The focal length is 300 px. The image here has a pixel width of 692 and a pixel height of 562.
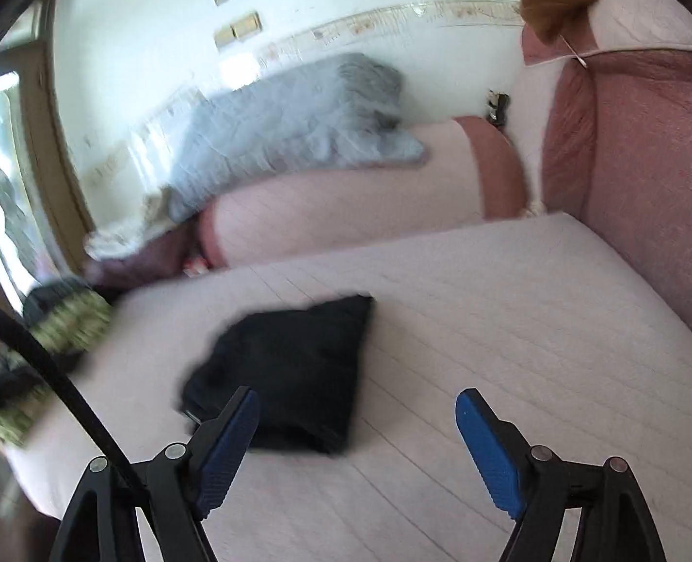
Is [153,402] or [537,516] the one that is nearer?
[537,516]

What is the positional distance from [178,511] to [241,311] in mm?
471

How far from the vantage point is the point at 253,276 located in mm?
619

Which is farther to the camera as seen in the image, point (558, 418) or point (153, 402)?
point (153, 402)

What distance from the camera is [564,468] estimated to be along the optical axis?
0.174 ft

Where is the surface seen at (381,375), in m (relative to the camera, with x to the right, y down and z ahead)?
(0.036, 0.094, 0.287)

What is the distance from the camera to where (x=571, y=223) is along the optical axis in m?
0.464

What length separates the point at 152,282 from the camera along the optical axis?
750 millimetres

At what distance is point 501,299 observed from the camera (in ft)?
1.083

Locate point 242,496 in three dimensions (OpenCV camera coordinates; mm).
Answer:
(-92, 182, 196)

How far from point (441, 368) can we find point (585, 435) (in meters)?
0.154

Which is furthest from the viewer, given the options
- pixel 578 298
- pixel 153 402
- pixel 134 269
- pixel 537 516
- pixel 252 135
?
pixel 134 269

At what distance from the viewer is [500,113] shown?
2.084 ft

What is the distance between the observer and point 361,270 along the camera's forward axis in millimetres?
502

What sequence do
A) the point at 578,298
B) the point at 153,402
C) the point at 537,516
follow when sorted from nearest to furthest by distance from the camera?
the point at 537,516 < the point at 578,298 < the point at 153,402

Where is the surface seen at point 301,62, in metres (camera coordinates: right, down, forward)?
(-0.133, -0.642, 0.695)

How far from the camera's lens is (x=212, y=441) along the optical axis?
0.074 m

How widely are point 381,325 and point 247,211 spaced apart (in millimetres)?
495

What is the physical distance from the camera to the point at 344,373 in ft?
0.807

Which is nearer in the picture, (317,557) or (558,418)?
(317,557)

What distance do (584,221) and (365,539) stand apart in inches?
27.93

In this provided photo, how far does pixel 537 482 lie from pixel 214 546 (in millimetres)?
248

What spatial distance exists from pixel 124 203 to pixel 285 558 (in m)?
1.465
